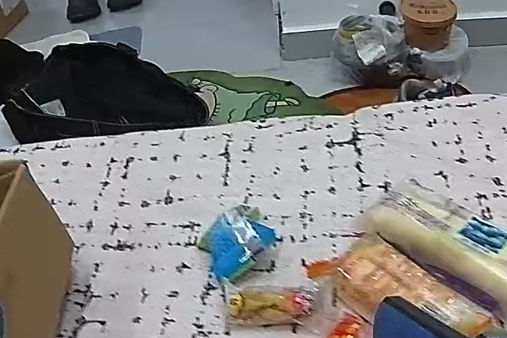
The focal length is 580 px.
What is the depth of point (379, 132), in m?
0.424
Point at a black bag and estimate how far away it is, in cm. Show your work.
Location: (95, 88)
Edges: (12, 97), (178, 81)
Span in pixels = √((178 - 12)² + (97 - 81)²) = 167 px
Actual span ≈ 35.2 cm
Distance = focal length · actual span / span in pixels = 580 · 35.2 / 167 = 122.3 cm
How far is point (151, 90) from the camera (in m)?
1.186
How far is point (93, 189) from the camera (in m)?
0.459
